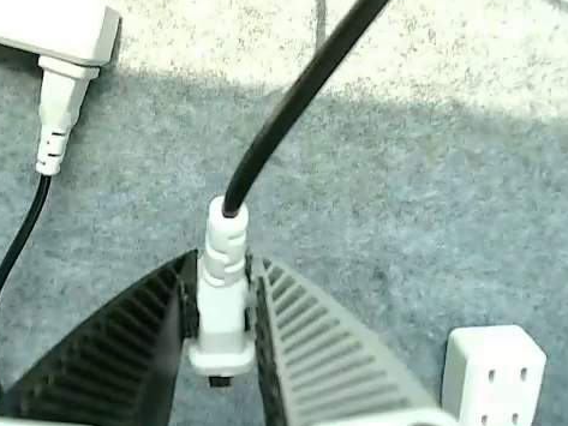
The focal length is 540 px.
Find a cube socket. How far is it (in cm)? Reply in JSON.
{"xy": [496, 376], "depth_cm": 19.9}
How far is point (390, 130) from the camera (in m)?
0.20
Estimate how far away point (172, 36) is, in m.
0.18
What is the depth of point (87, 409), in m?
0.08
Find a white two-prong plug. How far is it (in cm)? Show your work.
Pixel: (219, 325)
Opposite edges: (197, 286), (249, 286)
Apparent size = 249 - 197 = 52 px
True size: about 1.2 cm
Distance from the camera = focal length * true size / apparent size = 540 * 1.2 / 52 = 12.5 cm
